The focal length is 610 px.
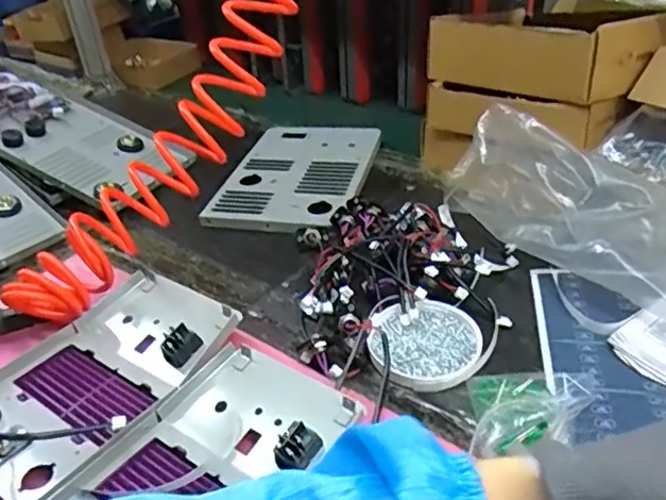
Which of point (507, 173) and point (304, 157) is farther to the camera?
point (304, 157)

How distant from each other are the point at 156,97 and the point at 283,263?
0.778 metres

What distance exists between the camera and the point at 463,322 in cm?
56.9

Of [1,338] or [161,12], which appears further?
[161,12]

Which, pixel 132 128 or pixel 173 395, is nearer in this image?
pixel 173 395

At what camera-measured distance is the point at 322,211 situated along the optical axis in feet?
2.435

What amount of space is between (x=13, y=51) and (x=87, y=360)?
4.982 ft

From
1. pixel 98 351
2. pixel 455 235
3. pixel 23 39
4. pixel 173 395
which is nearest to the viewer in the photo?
pixel 173 395

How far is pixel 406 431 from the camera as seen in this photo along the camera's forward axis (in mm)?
291

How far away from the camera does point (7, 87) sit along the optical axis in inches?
41.48

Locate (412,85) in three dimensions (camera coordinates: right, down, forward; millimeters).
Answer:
(131, -272, 1018)

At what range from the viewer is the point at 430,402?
0.507 metres

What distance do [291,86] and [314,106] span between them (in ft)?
0.324

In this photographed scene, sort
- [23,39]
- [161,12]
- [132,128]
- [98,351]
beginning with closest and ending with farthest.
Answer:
[98,351] < [132,128] < [161,12] < [23,39]

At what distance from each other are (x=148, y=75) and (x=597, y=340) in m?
1.152

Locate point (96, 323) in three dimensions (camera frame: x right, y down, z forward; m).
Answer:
(-0.240, 0.075, 0.610)

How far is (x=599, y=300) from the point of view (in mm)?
589

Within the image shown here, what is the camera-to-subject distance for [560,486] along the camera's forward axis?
0.272 metres

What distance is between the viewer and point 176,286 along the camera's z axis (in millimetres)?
636

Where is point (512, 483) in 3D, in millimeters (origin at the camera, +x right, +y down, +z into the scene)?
(82, 106, 281)

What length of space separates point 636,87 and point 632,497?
1.829 ft

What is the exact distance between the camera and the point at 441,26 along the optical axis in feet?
2.592

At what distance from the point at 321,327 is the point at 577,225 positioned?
269 millimetres
